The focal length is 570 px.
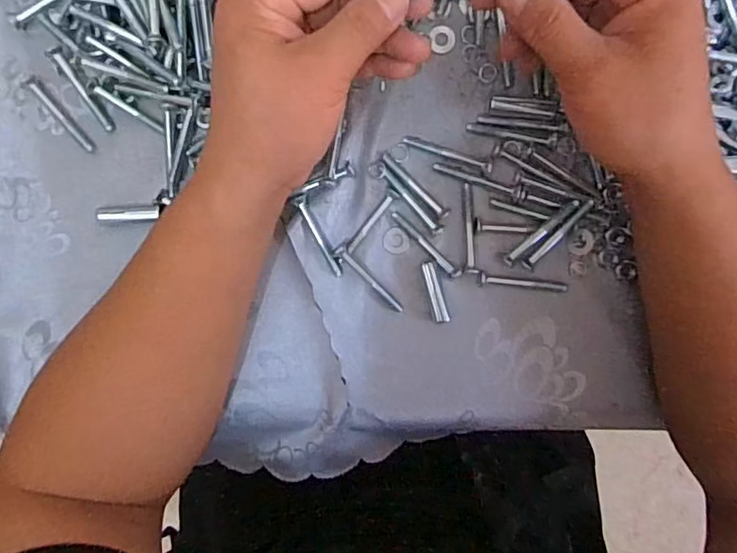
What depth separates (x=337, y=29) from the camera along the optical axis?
0.259 m

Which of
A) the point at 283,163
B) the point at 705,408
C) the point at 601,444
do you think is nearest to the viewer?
the point at 283,163

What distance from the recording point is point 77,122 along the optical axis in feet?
1.166

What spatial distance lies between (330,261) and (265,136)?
4.60 inches

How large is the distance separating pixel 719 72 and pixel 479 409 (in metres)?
0.253

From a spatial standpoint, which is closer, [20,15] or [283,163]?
[283,163]

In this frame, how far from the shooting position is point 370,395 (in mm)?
368

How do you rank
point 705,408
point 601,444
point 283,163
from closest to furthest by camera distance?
point 283,163 → point 705,408 → point 601,444

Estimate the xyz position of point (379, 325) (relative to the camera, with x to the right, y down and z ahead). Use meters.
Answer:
(0.007, 0.031, 0.364)

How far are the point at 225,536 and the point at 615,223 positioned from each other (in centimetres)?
44.6

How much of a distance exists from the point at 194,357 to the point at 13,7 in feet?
0.806

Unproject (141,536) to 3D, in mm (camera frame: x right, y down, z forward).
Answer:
(-128, 147, 322)

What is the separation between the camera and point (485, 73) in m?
0.354

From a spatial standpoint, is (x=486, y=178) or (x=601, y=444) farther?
(x=601, y=444)

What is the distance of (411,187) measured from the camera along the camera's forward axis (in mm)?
355

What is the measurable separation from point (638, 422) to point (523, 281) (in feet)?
0.386

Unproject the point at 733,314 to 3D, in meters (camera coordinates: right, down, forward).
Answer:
(0.189, 0.020, 0.296)

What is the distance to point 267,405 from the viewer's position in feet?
1.212

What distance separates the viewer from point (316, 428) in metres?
0.370

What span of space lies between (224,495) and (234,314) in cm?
31.2

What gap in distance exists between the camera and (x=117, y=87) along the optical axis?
34.7cm

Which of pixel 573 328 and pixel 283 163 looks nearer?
pixel 283 163

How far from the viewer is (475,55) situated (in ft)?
1.158
